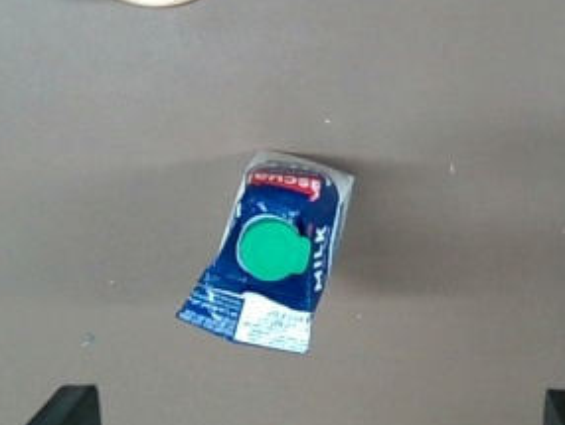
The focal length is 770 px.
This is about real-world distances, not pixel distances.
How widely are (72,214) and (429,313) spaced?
0.284 m

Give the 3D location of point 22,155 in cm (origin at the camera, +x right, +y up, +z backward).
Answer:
(-19.4, 4.5, -60.1)

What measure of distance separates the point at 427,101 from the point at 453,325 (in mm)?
175

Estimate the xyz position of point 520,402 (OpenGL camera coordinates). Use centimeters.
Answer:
(18.8, -14.9, -60.0)

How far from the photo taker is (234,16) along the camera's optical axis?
563 mm

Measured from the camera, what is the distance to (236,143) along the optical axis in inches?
22.91

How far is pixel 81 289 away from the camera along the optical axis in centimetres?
61.8

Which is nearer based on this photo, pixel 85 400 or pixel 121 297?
pixel 85 400

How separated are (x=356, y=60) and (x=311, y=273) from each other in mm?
211

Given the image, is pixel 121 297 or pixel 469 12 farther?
pixel 121 297

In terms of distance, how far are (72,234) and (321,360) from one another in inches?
8.46

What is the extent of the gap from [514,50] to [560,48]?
3.4cm

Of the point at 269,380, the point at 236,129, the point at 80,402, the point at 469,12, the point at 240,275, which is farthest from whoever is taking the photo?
the point at 269,380

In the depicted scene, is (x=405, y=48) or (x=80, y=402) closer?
(x=80, y=402)

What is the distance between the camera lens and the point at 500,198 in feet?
1.867

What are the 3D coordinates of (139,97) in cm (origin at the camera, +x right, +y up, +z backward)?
(-10.6, 8.7, -58.3)

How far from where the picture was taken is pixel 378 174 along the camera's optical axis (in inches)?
22.65

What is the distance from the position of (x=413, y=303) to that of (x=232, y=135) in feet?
0.622

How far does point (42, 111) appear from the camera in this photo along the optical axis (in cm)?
59.2

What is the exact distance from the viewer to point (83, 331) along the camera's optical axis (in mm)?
625

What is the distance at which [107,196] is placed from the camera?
23.65 inches

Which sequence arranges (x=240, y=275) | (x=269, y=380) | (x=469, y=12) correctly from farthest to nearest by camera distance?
(x=269, y=380) → (x=469, y=12) → (x=240, y=275)

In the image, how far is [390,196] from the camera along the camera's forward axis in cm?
57.8
